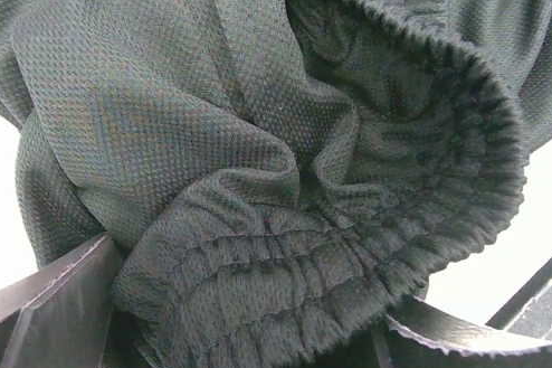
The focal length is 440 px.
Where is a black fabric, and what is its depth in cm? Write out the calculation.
Pixel: (268, 107)
Edges: (17, 168), (522, 168)
Span in the image = 522 − 17 = 505 px
Actual span ≈ 12.3 cm
Depth = focal length × actual span ÷ span in the image = 440 × 12.3 ÷ 505 = 10.7 cm
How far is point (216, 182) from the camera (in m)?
0.11
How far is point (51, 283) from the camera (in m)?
0.10
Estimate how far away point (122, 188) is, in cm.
11.4
